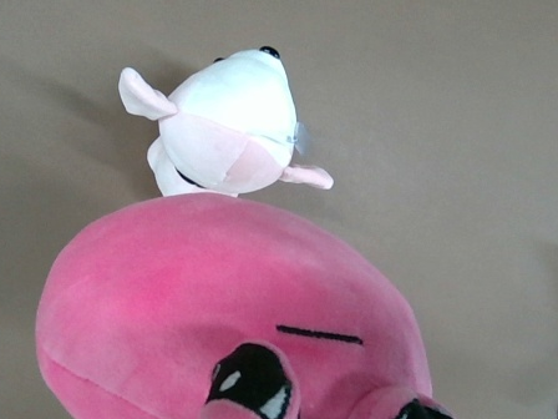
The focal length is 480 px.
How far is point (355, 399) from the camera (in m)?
0.167
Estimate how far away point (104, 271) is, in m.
0.185
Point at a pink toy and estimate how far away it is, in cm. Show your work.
Position in the image: (173, 284)
Endpoints: (74, 416), (412, 316)
Apparent span = √((412 - 74)² + (416 - 316)²) = 352 px
True span ≈ 13.8 cm
Depth = focal length · true span / apparent span = 480 · 13.8 / 352 = 18.8 cm
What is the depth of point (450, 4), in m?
0.536
